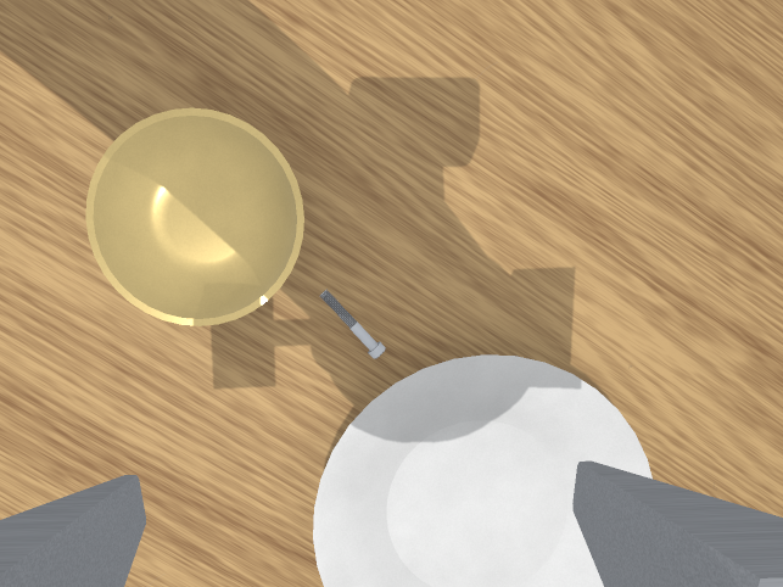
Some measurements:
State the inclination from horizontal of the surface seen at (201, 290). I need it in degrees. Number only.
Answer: 39
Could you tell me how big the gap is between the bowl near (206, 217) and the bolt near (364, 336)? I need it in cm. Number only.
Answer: 2
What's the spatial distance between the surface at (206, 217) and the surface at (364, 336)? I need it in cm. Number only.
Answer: 9
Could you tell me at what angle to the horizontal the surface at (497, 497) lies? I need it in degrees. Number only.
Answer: 0
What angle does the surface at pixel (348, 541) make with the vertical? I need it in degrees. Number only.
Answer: 66
